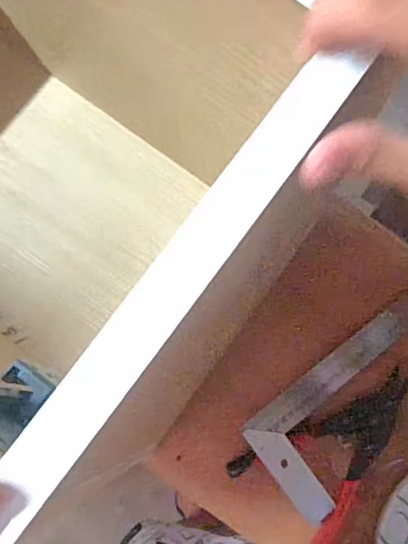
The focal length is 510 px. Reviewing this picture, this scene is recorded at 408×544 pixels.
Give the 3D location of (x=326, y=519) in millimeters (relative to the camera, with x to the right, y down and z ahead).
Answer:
(134, 273, 525)

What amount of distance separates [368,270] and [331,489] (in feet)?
0.864

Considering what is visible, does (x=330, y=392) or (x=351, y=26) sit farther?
(x=330, y=392)

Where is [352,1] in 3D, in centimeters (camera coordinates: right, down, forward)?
(5.8, -10.3, 21.0)

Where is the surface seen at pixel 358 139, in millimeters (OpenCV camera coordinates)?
(64, -54, 216)

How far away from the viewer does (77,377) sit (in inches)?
7.86

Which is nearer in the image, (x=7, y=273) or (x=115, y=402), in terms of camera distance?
(x=115, y=402)

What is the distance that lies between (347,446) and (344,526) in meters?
0.086

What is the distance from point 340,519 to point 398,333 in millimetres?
223

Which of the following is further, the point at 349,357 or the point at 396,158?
the point at 349,357

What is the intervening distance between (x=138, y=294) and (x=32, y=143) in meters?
0.482

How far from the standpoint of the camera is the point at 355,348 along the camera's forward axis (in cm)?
57.9

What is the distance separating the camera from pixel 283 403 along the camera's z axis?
0.551 m

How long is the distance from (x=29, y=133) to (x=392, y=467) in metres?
0.570

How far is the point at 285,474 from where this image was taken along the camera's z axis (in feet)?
1.738

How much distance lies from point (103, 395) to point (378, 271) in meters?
0.486

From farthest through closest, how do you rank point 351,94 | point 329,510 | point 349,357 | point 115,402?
point 349,357 > point 329,510 > point 351,94 > point 115,402

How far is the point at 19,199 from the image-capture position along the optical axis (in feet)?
2.002

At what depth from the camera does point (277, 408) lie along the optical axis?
1.800 feet

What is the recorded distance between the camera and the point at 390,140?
215mm

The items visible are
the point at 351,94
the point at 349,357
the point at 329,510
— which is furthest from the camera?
the point at 349,357

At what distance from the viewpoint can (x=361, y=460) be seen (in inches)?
21.58

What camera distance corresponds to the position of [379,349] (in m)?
0.580
